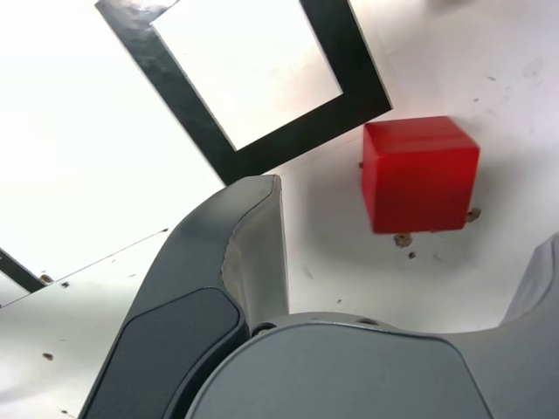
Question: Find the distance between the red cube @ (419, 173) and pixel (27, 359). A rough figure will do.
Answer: 37 centimeters

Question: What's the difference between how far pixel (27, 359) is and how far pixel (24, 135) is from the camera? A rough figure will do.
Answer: 12 centimeters

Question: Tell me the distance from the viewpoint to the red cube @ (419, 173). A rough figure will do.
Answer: 13 centimeters

